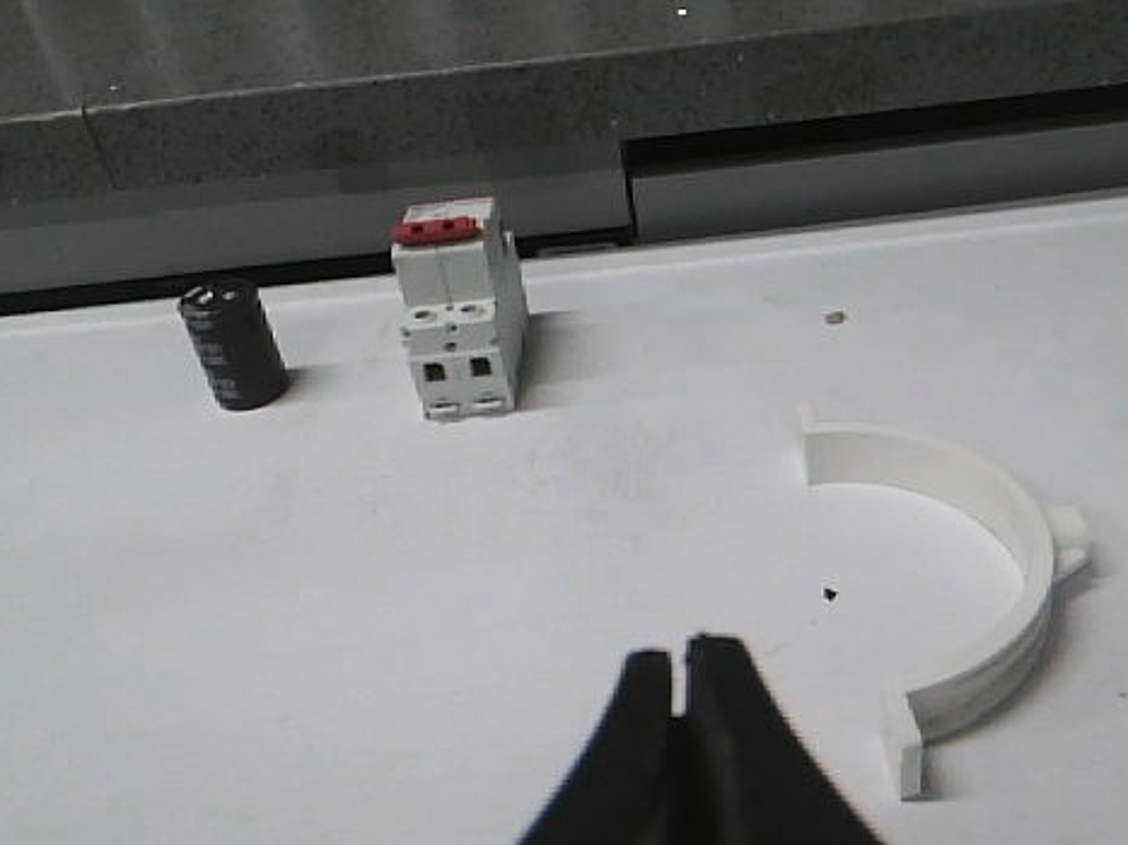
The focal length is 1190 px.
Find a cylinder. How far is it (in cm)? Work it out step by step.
Position in the image: (221, 312)
Edges: (210, 280), (260, 403)
Size in pixels = √((260 − 210)² + (403 − 280)²) = 133 px
Real size ≈ 5.3 cm
Distance = focal length × real size ÷ size in pixels = 1190 × 5.3 ÷ 133 = 47.4 cm
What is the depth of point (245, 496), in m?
0.436
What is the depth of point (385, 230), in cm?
56.7
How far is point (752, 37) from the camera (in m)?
0.506
